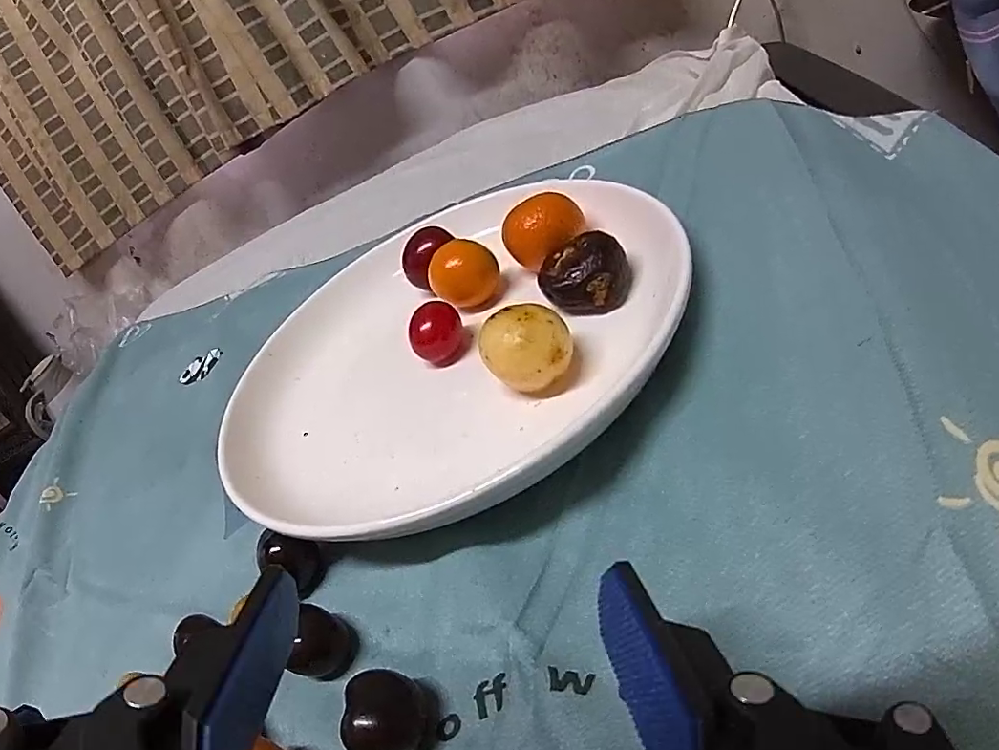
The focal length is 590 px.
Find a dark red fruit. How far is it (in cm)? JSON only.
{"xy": [424, 243], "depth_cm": 33.7}
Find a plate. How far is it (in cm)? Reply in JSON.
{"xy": [345, 437], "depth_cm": 29.7}
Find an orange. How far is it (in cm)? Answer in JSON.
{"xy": [542, 222], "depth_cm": 29.2}
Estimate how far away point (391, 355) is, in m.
0.333
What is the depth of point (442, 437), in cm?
26.0
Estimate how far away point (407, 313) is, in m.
0.360
